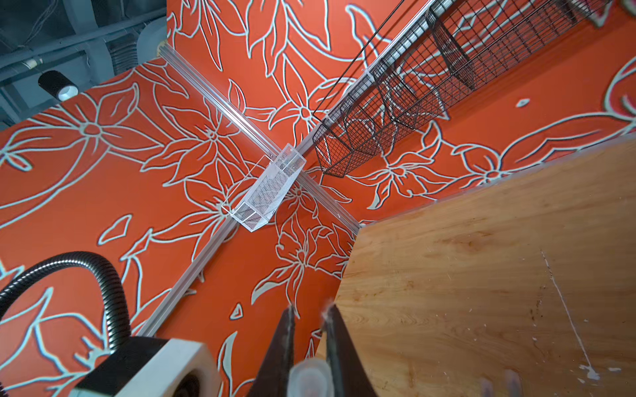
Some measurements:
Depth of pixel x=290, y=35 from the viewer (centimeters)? 55.3 cm
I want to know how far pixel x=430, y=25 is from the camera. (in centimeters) 38.0 cm
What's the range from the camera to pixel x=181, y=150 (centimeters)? 69.6 cm
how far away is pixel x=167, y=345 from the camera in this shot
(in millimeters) 104 mm
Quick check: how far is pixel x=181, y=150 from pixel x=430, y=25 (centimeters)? 70.1 cm
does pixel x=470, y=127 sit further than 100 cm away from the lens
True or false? False
